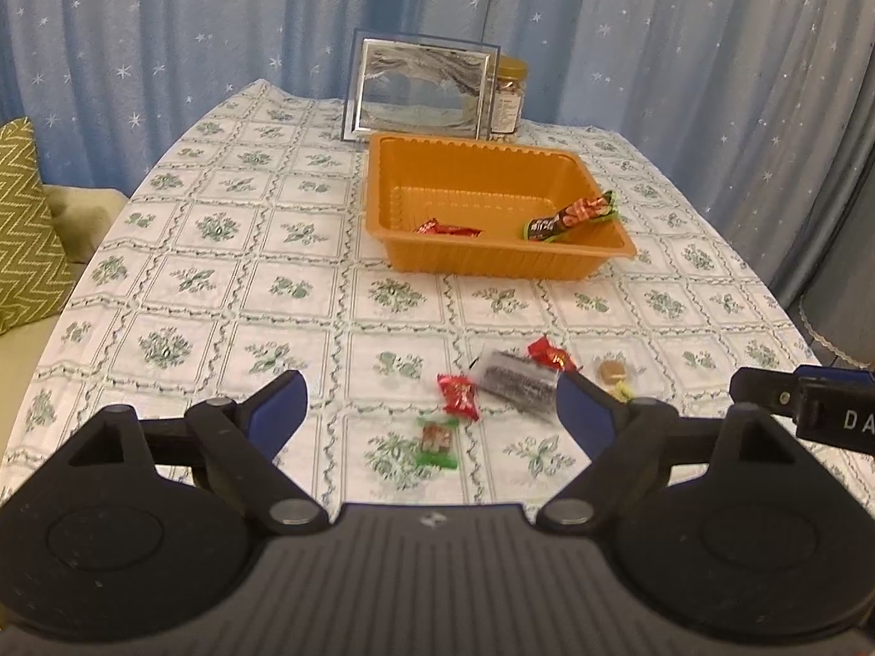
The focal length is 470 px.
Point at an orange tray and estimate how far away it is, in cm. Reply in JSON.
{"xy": [492, 188], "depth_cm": 60.1}
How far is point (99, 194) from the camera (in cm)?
80.5
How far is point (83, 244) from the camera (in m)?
0.805
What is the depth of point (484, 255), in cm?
44.6
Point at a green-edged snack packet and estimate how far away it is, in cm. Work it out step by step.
Location: (586, 210)
Endpoints: (523, 235), (615, 202)
Size in the image = √((615 - 523)² + (235 - 202)²) = 98 px
Actual size ≈ 11.2 cm
Depth = focal length × actual size / size in the image = 470 × 11.2 / 98 = 53.7 cm
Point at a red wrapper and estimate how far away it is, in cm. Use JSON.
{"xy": [457, 389], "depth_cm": 34.5}
